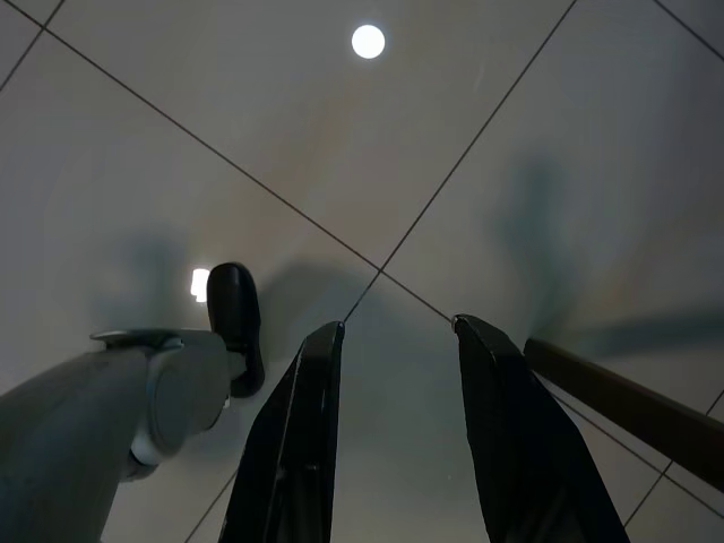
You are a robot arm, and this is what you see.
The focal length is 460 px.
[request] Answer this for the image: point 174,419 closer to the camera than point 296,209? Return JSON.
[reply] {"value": true}
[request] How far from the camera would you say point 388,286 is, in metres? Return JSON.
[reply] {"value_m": 0.688}
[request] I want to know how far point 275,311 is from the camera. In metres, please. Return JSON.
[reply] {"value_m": 0.677}
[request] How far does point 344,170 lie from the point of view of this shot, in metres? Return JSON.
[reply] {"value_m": 0.676}
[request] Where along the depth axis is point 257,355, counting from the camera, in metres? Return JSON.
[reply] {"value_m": 0.668}
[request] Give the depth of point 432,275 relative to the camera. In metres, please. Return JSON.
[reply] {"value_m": 0.691}
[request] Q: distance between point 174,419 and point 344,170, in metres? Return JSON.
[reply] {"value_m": 0.447}
